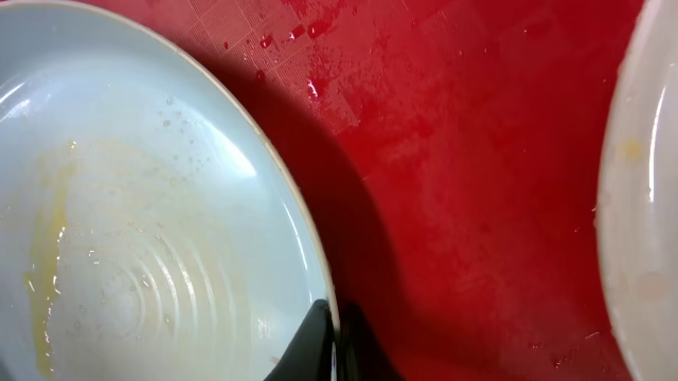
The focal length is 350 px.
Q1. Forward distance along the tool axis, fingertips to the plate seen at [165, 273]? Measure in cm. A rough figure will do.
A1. 2

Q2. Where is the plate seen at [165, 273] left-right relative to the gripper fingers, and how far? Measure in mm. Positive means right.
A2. -57

